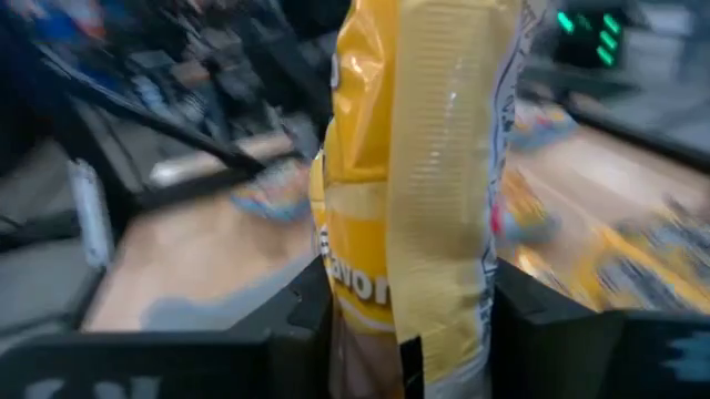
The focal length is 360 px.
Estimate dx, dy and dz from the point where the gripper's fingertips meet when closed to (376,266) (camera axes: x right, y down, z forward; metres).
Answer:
(-0.007, -0.006, -0.042)

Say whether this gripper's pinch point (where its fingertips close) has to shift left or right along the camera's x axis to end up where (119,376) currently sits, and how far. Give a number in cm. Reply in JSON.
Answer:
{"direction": "left", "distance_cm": 3.5}

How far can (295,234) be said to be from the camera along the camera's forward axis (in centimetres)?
45.9

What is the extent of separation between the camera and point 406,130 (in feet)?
0.207

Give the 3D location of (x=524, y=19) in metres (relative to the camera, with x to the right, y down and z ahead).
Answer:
(0.031, -0.034, 0.066)

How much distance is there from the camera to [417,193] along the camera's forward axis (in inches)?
2.51

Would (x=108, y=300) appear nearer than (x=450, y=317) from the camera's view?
No

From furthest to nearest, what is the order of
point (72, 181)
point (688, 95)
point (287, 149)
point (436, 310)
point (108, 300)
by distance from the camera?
point (688, 95) → point (287, 149) → point (72, 181) → point (108, 300) → point (436, 310)

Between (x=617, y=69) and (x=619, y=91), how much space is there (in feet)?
1.259

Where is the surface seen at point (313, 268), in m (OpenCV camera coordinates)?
(-0.010, 0.016, 0.085)

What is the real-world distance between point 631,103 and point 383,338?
2875 mm

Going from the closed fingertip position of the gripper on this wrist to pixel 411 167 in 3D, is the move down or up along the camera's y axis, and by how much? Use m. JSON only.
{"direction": "up", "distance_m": 0.024}

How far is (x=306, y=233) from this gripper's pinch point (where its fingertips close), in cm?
35.6

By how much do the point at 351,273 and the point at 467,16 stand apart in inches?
2.01

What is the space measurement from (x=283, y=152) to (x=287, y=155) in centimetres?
1.9

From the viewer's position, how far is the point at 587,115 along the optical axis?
21.64 inches

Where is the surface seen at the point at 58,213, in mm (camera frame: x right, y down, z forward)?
(-492, 22, 590)

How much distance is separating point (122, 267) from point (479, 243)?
52.3 cm

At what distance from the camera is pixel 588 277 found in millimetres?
229

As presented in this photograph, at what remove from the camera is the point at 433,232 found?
0.064m

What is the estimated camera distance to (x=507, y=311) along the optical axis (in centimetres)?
6.5

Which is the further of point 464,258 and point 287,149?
point 287,149

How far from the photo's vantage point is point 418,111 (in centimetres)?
6.3

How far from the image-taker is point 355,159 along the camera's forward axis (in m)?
0.069

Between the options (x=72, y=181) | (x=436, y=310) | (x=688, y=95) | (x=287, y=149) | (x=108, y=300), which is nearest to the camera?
(x=436, y=310)

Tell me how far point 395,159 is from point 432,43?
21mm

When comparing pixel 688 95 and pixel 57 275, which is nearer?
pixel 57 275
